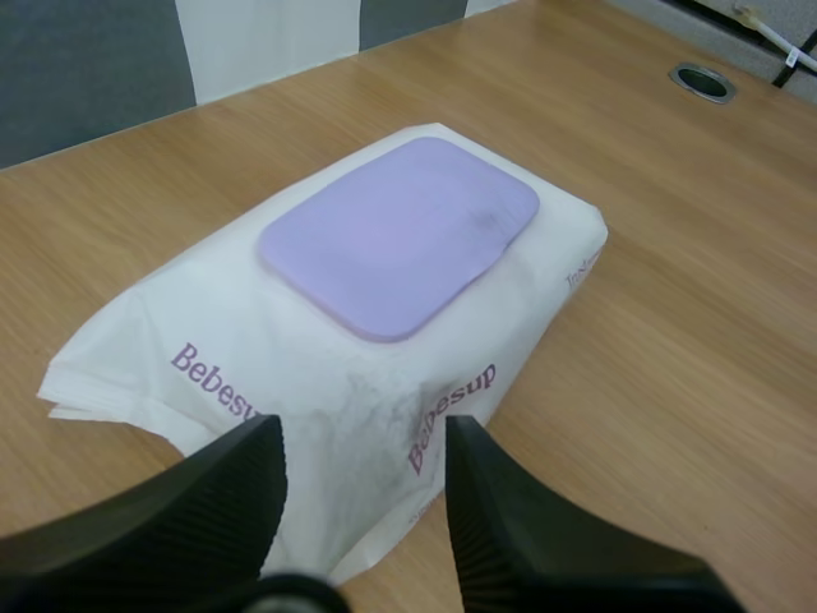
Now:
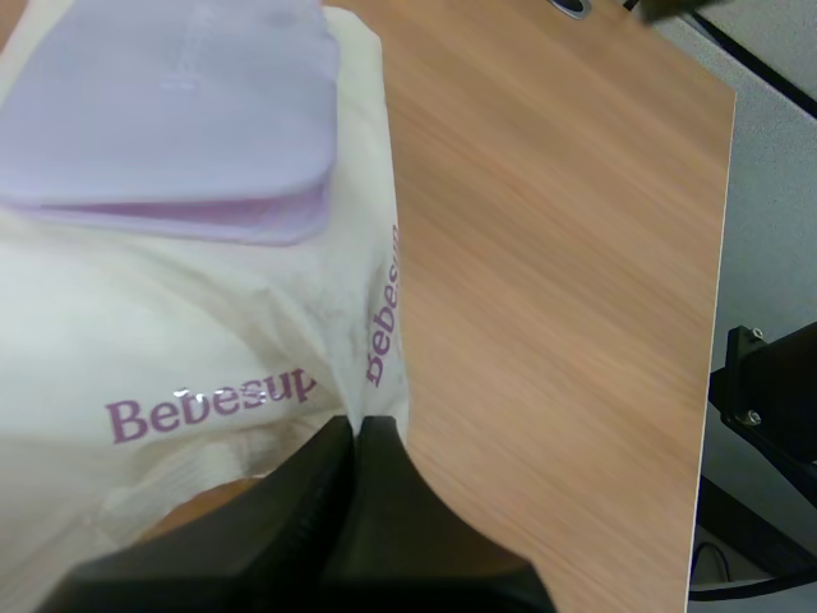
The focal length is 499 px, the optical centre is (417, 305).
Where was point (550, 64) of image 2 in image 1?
[692, 151]
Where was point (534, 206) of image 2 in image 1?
[675, 288]
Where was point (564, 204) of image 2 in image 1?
[708, 286]
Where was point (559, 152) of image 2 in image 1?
[702, 235]
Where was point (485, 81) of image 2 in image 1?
[625, 172]
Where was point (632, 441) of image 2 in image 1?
[792, 532]
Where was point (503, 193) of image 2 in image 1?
[644, 276]
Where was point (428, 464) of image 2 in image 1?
hidden
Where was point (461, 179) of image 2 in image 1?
[602, 264]
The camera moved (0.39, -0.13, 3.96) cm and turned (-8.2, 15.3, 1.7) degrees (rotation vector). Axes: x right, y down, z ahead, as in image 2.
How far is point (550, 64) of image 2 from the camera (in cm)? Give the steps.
Same point in image 1: (692, 151)
Lens distortion: small
Without the rotation = (692, 151) rotated by (8.2, -15.3, -1.7) degrees = (542, 83)
Parallax in y = 83 - 64 = 19 px
Pixels from centre = 83 - 305 = -222 px
Depth = (focal length * move down - pixels from centre * move ahead) / parallax = (499 * (-0.13) - (-222) * 3.96) / 19 = (-64.87 - (-879.12)) / 19 = 814.25 / 19 = 42.9 cm
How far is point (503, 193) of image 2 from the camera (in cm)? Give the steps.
Same point in image 1: (644, 276)
Lens distortion: small
Without the rotation = (644, 276) rotated by (8.2, -15.3, -1.7) degrees = (498, 204)
Parallax in y = 204 - 193 = 11 px
Pixels from centre = 204 - 305 = -101 px
Depth = (focal length * move down - pixels from centre * move ahead) / parallax = (499 * (-0.13) - (-101) * 3.96) / 11 = (-64.87 - (-399.96)) / 11 = 335.09 / 11 = 30.5 cm
